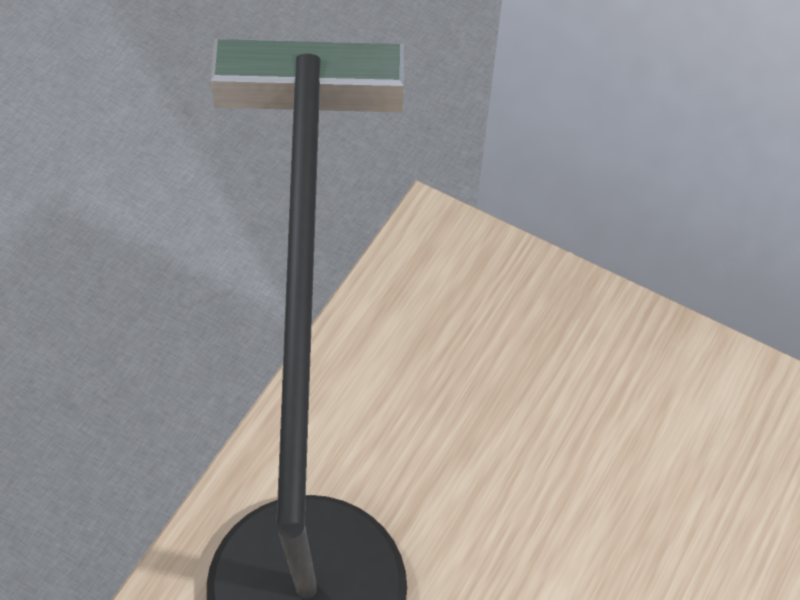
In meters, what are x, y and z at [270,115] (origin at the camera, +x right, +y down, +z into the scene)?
(-0.197, -0.280, 2.259)

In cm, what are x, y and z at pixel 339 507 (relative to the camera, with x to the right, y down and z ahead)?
(-3.5, 12.0, 86.0)

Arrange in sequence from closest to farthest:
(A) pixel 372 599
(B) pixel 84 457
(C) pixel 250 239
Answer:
(A) pixel 372 599
(B) pixel 84 457
(C) pixel 250 239

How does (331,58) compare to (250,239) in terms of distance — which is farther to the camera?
(250,239)

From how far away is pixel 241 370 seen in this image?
201.2cm

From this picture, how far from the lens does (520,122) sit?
1139 mm

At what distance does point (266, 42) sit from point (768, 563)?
42.5 cm

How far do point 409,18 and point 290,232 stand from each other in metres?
1.763

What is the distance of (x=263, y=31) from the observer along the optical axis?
235.3 centimetres

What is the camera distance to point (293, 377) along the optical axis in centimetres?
64.3

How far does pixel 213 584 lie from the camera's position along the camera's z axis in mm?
833

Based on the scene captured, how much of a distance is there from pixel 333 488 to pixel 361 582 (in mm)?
71

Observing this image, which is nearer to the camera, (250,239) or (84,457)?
(84,457)

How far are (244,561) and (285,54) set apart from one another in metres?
0.300

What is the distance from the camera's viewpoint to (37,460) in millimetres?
1928

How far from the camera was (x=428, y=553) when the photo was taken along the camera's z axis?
0.866 metres

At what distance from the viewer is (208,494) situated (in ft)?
2.894

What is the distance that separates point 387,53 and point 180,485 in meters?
1.295

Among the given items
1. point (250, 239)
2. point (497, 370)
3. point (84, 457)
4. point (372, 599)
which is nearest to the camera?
point (372, 599)

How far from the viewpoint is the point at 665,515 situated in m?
0.884

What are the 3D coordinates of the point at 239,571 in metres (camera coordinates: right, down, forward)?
(-0.090, 0.153, 0.837)

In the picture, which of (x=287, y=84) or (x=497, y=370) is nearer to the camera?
(x=287, y=84)

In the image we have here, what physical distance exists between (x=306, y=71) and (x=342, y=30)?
1.701 m
